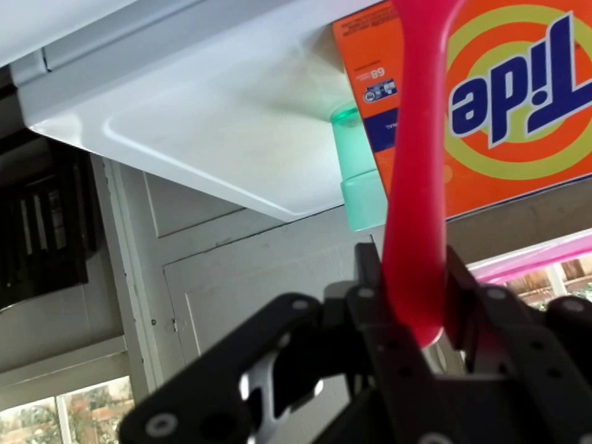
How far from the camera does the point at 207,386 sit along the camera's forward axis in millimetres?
91

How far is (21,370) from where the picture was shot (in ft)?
5.155

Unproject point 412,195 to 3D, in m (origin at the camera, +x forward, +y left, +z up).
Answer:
(0.144, -0.037, 0.008)

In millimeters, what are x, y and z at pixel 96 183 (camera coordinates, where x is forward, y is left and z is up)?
(1521, 648, 124)

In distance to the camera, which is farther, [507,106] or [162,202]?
[162,202]

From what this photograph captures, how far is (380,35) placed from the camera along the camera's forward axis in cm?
35.6

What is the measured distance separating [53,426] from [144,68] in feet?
5.291

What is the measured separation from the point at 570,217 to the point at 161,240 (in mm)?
1346

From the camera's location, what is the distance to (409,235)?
0.143 metres

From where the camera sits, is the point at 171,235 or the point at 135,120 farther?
the point at 171,235

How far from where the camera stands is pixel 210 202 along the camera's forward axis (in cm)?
147.6

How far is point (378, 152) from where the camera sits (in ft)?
1.137

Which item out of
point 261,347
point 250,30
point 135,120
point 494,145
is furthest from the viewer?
point 135,120

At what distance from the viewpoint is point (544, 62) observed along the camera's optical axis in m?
0.321

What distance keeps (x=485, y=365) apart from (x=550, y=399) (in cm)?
3.2

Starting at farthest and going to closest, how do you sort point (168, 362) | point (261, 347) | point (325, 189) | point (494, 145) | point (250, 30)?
point (168, 362)
point (325, 189)
point (250, 30)
point (494, 145)
point (261, 347)

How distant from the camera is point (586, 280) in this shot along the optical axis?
1283mm

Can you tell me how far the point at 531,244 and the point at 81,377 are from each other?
156.9 cm

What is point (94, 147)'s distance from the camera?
0.474m

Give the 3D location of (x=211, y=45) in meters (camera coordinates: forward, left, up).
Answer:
(0.362, 0.066, 0.139)

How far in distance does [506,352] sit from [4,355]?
1.896 m

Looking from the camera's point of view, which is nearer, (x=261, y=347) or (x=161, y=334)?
(x=261, y=347)

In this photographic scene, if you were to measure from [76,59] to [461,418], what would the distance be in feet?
1.367
